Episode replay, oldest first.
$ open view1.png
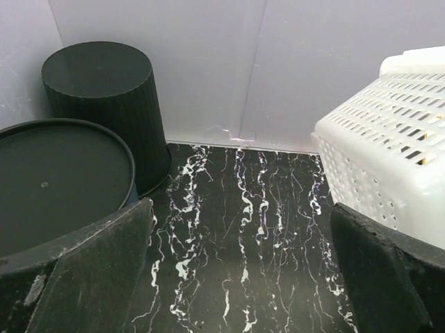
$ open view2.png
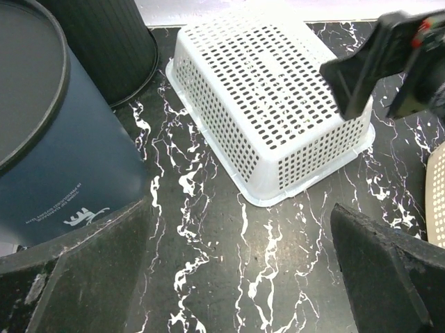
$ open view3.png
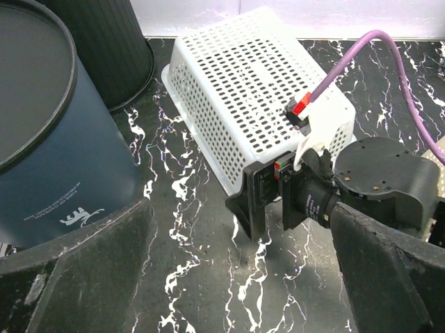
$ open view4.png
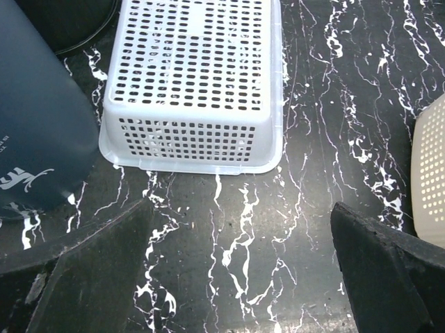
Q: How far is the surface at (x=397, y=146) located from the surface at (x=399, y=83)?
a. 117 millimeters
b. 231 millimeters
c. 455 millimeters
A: a
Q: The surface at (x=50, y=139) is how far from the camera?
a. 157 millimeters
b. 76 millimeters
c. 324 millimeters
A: c
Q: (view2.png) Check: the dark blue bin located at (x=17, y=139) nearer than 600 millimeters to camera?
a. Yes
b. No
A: a
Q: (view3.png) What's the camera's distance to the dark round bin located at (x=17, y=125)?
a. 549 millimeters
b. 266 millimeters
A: b
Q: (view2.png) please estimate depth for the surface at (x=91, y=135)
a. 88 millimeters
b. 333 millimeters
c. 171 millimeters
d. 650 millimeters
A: b
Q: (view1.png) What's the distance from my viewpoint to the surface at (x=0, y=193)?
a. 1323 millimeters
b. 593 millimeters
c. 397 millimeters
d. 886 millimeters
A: c
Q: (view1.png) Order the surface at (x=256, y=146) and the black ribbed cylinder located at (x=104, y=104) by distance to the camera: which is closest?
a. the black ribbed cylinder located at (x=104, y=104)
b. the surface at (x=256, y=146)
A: a
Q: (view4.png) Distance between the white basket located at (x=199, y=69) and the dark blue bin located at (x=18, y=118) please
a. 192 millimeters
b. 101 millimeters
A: a
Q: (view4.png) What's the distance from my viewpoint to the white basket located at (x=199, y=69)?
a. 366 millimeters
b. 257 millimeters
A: a
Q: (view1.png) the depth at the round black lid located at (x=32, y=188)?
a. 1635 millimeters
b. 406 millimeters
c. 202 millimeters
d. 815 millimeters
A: b
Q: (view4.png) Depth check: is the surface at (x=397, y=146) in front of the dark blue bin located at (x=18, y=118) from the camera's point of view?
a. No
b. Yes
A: a
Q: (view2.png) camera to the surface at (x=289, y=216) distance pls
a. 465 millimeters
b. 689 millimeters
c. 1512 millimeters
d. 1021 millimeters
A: a
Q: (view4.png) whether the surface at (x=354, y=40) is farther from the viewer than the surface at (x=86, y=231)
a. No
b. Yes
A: b
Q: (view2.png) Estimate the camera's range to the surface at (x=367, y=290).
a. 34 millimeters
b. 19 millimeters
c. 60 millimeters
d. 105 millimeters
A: d
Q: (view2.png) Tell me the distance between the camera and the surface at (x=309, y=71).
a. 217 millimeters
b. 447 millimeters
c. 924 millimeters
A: b
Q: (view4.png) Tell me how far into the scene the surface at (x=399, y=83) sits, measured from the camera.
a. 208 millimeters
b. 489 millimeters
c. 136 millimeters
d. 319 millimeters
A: b
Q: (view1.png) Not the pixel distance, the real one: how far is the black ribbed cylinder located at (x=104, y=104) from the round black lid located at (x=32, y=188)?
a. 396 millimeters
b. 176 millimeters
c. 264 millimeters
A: b
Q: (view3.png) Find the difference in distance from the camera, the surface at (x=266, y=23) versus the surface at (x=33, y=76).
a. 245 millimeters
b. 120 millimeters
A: a
